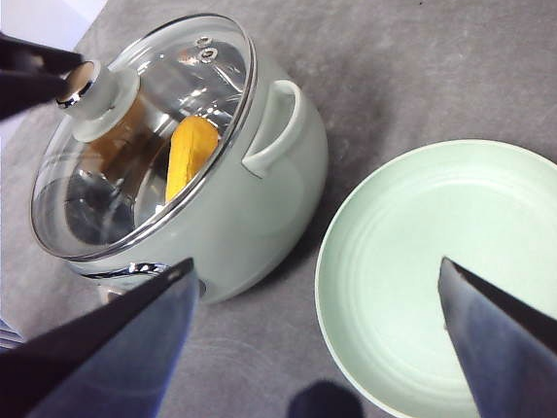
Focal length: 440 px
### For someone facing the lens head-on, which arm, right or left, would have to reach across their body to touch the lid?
left

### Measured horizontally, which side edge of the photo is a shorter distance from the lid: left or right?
left

